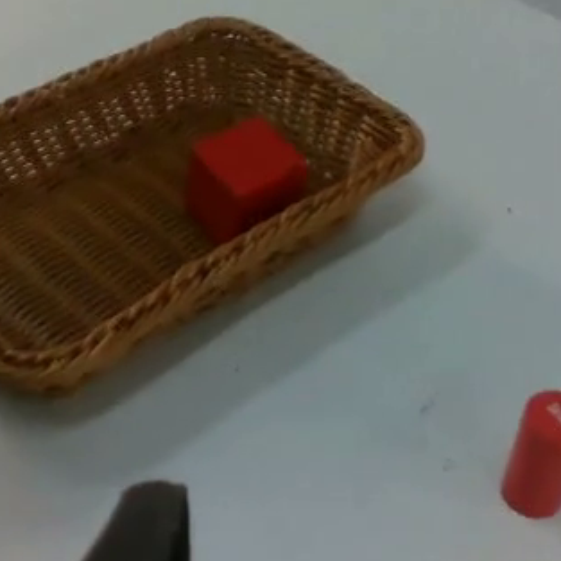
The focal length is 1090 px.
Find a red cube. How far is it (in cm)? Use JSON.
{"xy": [248, 174], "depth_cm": 59.6}
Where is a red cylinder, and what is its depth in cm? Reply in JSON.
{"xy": [554, 427], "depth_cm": 47.4}
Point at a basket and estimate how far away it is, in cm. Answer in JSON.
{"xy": [29, 224], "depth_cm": 64.0}
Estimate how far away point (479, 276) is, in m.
0.638
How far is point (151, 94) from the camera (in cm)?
70.2
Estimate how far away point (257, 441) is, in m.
0.541
